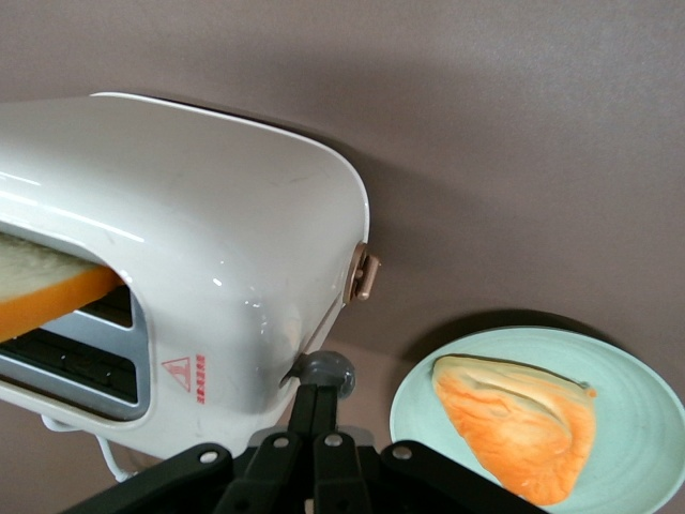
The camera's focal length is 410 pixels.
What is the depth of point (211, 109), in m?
0.284
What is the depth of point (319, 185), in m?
0.208
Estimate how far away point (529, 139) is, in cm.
24.2
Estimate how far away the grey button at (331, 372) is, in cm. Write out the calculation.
Actual size ~ 2.3 cm
Endpoints: (300, 361), (354, 381)
Size in the image = sqrt((354 - 300)**2 + (381 - 361)**2) = 58 px
Distance from the camera = focal length * actual size / size in the image = 410 * 2.3 / 58 = 16.3 cm
